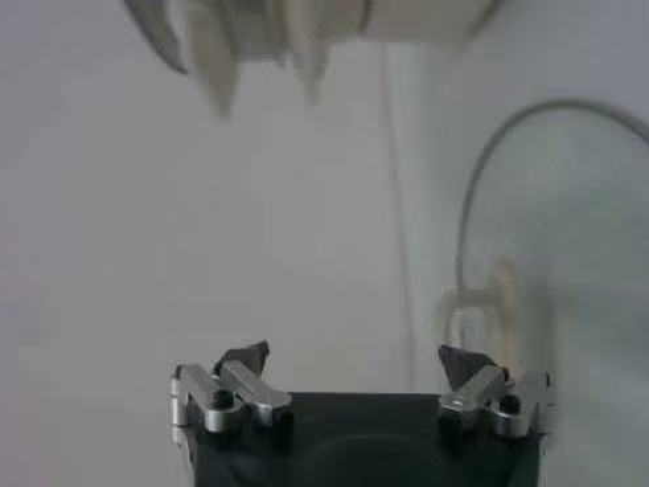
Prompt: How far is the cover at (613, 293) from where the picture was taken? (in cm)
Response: Depth: 19.4 centimetres.

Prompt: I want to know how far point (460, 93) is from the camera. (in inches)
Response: Roughly 13.8 inches from the viewpoint.

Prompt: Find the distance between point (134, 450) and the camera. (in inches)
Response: I'd estimate 24.7 inches.

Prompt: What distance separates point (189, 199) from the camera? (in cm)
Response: Point (189, 199) sits about 61.4 centimetres away.

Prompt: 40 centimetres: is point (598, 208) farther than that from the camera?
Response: no

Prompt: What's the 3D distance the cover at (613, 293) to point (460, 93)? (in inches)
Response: They're about 8.5 inches apart.

